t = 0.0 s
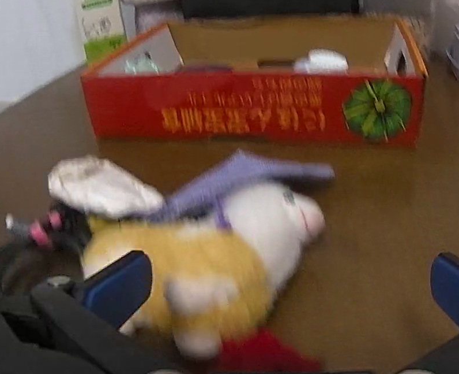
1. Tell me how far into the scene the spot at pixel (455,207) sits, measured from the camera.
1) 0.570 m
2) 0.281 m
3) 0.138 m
2)
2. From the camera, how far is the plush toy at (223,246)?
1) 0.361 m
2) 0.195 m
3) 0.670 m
2)
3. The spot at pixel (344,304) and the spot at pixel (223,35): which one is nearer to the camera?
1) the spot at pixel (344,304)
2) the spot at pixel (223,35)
1)
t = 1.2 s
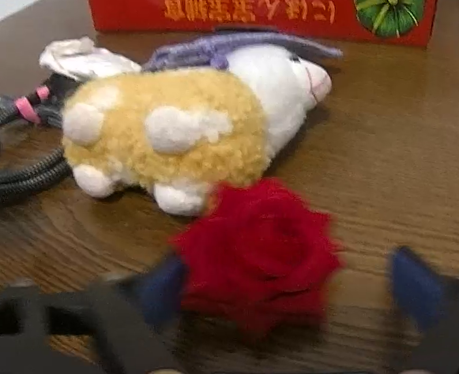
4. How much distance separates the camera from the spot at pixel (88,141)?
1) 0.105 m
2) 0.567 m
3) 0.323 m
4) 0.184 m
4)
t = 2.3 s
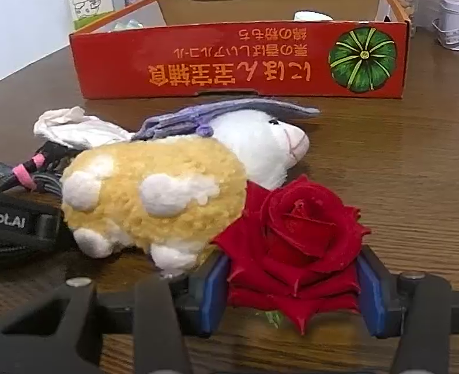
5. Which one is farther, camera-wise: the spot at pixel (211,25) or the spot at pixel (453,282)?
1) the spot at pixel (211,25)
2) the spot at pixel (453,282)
1)
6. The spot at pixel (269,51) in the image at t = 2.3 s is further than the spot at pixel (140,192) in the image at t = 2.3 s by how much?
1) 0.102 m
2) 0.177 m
2)
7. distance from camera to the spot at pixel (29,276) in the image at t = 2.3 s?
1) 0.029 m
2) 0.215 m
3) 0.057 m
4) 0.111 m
2)
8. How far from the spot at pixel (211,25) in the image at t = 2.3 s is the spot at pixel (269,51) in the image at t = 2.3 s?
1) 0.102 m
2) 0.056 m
2)
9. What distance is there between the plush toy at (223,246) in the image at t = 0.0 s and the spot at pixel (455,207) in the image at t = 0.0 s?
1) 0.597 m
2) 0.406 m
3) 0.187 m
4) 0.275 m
3)
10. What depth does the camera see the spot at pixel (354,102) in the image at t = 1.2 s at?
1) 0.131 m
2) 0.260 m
2)
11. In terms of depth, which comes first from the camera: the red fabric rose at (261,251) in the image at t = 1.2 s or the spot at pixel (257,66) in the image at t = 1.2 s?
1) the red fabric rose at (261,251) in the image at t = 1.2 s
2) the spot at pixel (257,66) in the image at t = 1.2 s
1)
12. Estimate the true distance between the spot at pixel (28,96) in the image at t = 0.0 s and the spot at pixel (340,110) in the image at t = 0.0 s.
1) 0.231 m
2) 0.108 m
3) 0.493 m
3)
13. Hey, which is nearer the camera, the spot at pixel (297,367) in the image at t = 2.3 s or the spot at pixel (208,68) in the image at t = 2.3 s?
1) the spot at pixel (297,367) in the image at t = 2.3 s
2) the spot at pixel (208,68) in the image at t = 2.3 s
1)
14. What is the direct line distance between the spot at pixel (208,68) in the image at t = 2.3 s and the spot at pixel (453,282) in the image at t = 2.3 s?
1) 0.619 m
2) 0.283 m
2)
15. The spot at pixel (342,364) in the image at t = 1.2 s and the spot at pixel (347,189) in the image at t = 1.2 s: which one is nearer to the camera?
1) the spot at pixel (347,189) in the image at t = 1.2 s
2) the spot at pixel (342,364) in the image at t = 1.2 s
2)
